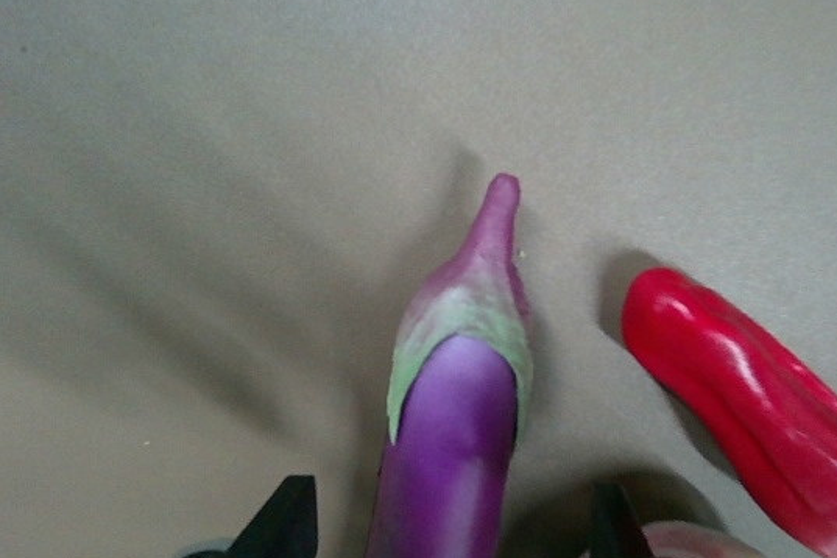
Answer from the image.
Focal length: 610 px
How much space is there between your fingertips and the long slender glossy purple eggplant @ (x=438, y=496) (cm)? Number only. 1.5
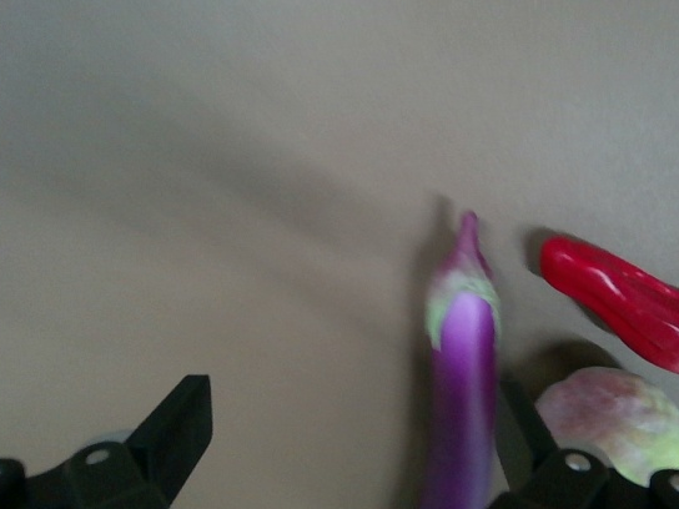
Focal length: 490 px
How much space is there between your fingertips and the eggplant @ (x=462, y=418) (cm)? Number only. 11.8
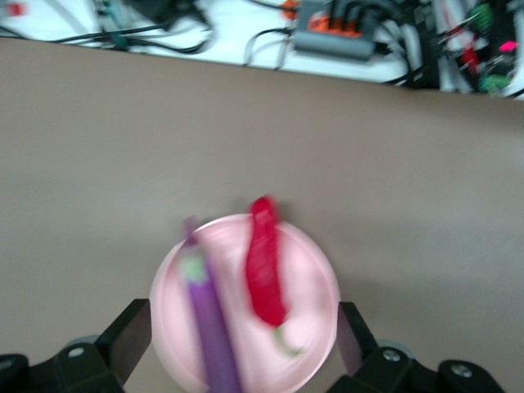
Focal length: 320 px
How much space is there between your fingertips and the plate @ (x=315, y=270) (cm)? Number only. 19.8
